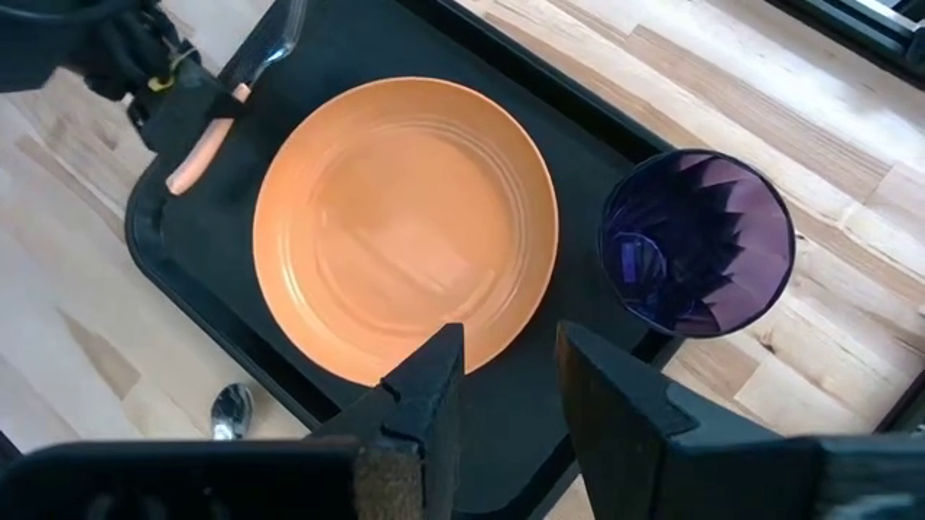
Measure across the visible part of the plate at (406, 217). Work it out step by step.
True size ≈ 24.8 cm
Opposite edges: (254, 249), (555, 208)
Size in the image = √((555 - 254)² + (249 - 208)²) = 304 px
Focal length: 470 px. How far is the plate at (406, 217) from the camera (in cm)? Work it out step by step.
Distance = focal length × true size / size in the image = 470 × 24.8 / 304 = 38.3 cm
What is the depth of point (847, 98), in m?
0.368
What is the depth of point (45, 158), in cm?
46.8
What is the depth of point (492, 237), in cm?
38.9
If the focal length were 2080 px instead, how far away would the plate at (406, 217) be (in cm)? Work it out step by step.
Distance = focal length × true size / size in the image = 2080 × 24.8 / 304 = 169.7 cm
